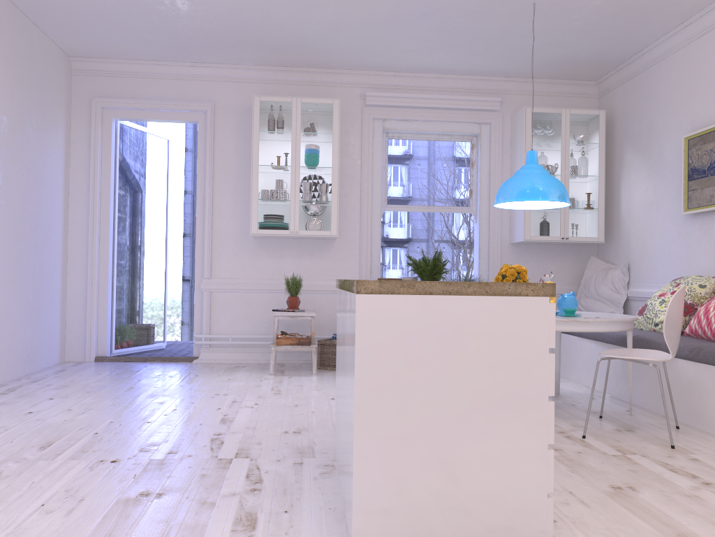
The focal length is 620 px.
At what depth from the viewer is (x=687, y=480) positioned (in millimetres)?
2679

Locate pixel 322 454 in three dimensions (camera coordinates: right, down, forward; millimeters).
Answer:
(-166, 892, 2969)

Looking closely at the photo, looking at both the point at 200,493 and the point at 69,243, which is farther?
the point at 69,243

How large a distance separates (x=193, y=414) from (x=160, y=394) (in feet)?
2.44

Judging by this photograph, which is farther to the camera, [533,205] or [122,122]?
[122,122]

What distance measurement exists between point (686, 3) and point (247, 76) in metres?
3.87

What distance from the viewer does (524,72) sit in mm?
6187

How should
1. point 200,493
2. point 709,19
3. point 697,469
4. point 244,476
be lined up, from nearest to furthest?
point 200,493
point 244,476
point 697,469
point 709,19

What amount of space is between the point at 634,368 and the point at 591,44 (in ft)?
9.45

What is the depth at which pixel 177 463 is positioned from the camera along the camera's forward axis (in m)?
2.79

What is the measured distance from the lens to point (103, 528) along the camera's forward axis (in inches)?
81.3

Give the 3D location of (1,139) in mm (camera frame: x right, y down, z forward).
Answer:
(-2673, -966, 4644)

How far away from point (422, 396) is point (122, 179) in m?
5.30

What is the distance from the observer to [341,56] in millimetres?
5840

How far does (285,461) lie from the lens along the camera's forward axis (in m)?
2.85

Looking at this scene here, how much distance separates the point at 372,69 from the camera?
20.3 feet

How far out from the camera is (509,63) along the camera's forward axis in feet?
19.5

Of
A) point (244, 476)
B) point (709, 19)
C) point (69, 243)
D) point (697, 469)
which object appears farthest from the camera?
point (69, 243)

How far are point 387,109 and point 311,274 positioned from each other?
185cm

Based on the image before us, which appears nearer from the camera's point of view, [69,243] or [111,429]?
[111,429]

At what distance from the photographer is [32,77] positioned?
5160 mm

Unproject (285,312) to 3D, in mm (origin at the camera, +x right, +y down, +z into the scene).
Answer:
(-653, 401, 5596)

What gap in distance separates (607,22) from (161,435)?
14.8 ft
